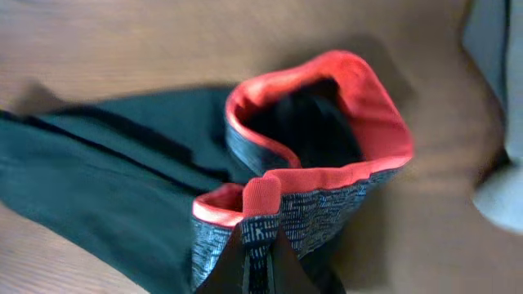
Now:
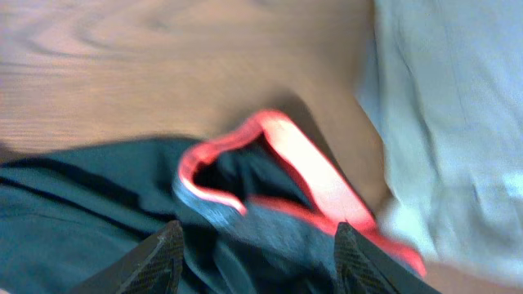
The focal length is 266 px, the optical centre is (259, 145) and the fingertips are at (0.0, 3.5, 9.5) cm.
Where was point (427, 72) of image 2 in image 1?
out of view
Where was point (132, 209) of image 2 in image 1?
[184, 164]
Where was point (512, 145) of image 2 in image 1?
out of view
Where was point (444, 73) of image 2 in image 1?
out of view
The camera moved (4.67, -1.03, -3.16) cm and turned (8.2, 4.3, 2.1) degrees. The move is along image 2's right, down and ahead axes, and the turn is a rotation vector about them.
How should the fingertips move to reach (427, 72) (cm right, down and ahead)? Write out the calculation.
In image 1: out of view, so can't triangulate
Estimated depth ≈ 23.0 cm
Right of the camera ≈ 14.8 cm
Down from the camera ≈ -6.4 cm
Offset = (right, down, depth) − fingertips = (14.8, -6.4, 23.0) − (0.0, 3.5, 9.5) = (14.8, -9.9, 13.5) cm
Between the fingers? no
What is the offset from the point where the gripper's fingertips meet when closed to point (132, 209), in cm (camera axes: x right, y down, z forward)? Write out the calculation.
In image 1: (184, 164)
Lens distortion: small
Without the rotation = (184, 164) rotated by (-8.2, -4.3, -2.1) degrees = (162, 207)
Disparity in x = 162 − 132 = 30 px
Pixels from centre = 162 − 259 = -97 px
Depth = (focal length × move right − pixels from centre × move ahead) / disparity = (266 × 4.67 − (-97) × (-3.16)) / 30 = (1242.22 − 306.52) / 30 = 935.7 / 30 = 31.2 cm
Right of the camera = (x − centre x) × depth / focal length = (132 − 259) × 31.2 / 266 = -14.9 cm
Down from the camera = (y − centre y) × depth / focal length = (209 − 145) × 31.2 / 266 = 7.5 cm
Offset = (right, down, depth) − fingertips = (-14.9, 7.5, 31.2) − (0.0, 3.5, 9.5) = (-14.9, 4.0, 21.7) cm
Between the fingers? no
